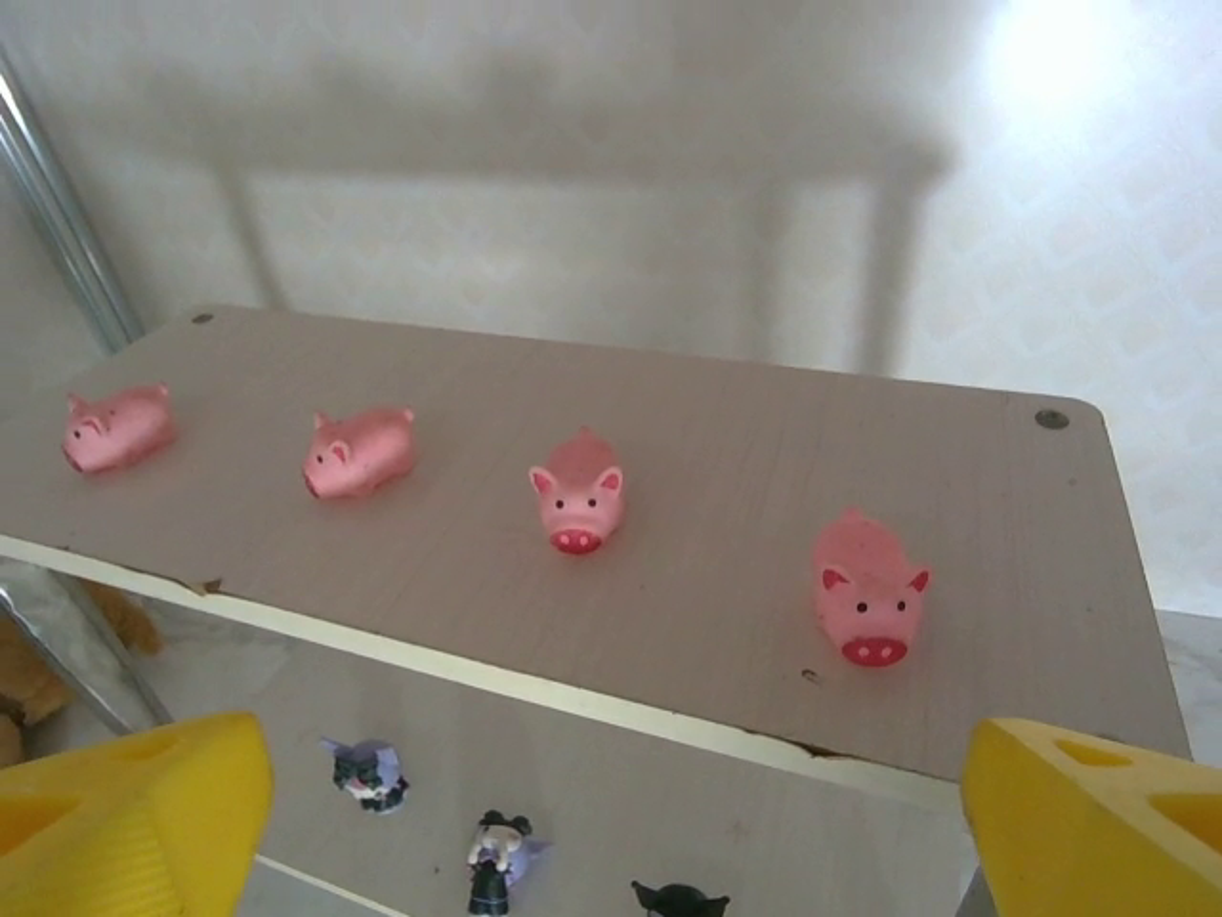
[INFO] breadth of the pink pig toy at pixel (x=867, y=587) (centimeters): 3.9
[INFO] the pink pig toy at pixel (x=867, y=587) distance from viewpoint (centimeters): 21.5
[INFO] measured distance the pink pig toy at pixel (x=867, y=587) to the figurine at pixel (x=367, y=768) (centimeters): 36.7
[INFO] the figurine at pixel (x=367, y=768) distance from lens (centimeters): 46.2
